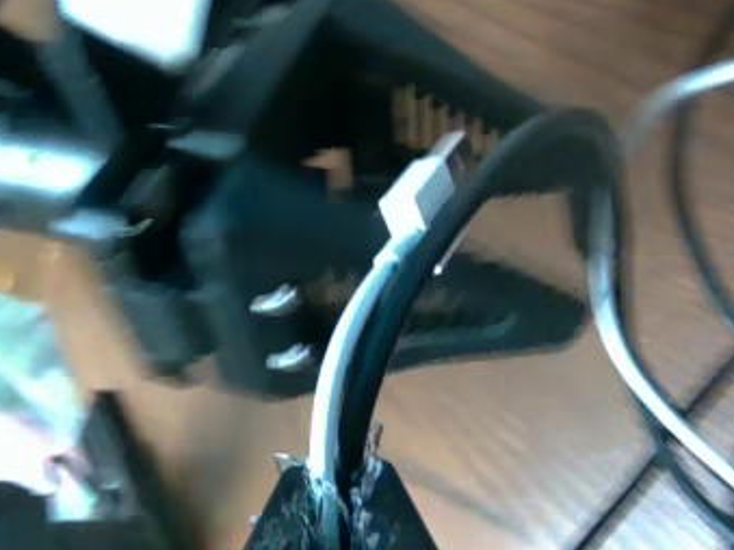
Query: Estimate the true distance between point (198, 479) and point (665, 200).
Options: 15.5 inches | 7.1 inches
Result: 15.5 inches
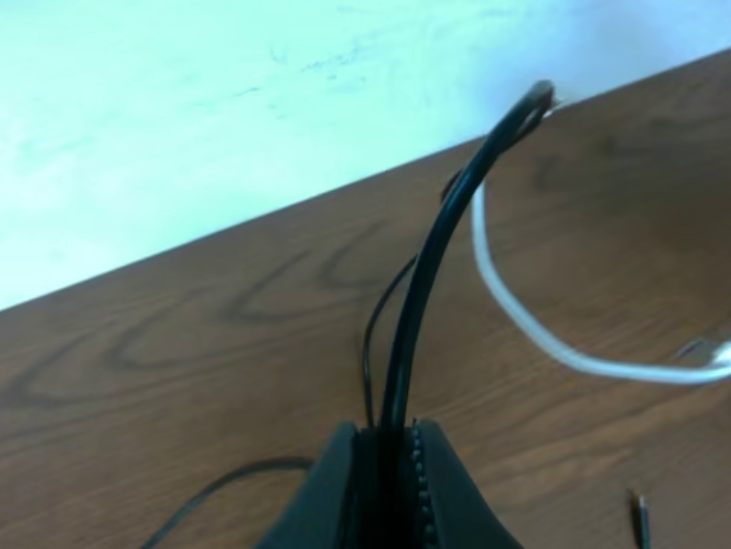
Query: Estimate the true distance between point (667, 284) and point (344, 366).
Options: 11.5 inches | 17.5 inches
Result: 11.5 inches
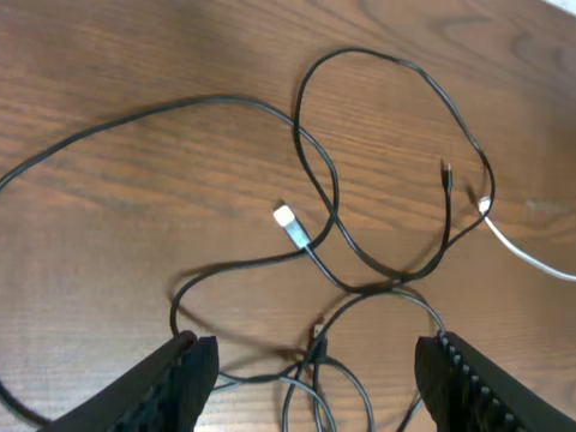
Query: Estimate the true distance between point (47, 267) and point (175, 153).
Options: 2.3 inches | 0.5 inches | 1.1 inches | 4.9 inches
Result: 4.9 inches
